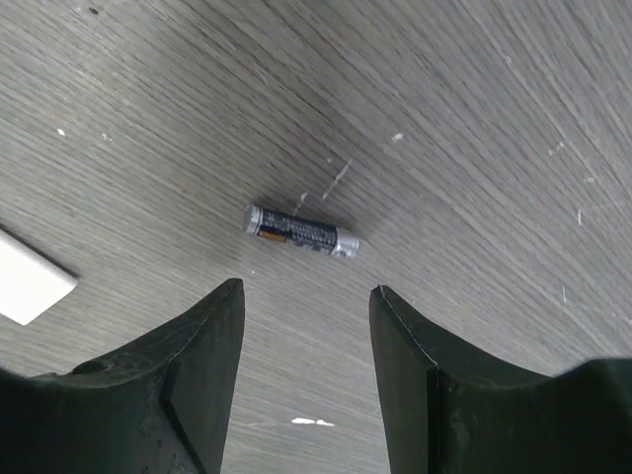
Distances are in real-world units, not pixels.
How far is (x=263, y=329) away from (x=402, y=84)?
0.11m

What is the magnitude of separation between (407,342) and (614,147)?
13.5 centimetres

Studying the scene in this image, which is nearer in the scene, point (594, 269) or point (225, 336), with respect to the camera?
point (225, 336)

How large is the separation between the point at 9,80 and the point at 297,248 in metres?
0.10

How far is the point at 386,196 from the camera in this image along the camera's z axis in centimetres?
15.7

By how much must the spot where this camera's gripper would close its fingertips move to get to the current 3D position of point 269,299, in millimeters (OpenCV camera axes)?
(-16, 8, 27)

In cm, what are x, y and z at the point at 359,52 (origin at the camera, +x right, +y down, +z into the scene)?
(1.3, -5.4, 12.6)

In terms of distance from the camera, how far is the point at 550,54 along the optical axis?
0.450 ft

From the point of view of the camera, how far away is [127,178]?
0.14 m

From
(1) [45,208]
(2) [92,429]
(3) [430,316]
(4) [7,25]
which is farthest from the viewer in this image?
(3) [430,316]

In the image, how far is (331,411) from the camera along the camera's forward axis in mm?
233

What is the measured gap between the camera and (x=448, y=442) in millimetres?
62

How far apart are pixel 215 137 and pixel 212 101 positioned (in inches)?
0.45

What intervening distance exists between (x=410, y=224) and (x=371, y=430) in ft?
0.48

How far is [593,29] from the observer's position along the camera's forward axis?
0.14 m

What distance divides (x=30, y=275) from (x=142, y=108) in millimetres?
72

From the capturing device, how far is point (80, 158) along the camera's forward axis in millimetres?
128

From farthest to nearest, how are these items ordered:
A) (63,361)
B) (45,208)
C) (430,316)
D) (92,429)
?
(430,316)
(63,361)
(45,208)
(92,429)

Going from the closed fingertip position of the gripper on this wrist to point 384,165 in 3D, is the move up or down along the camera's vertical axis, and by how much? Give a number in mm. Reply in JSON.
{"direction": "up", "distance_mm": 42}

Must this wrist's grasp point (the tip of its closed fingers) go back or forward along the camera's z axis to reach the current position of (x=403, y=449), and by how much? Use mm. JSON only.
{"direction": "back", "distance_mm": 59}

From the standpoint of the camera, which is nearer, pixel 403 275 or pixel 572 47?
pixel 572 47

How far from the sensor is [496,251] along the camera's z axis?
0.18m

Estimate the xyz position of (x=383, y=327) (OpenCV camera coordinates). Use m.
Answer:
(0.017, 0.023, 0.110)

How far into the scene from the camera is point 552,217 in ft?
0.59

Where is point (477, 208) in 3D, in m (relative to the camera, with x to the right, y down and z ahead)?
(0.064, -0.011, 0.169)

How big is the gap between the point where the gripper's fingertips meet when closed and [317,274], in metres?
0.02

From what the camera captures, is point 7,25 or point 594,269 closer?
point 7,25
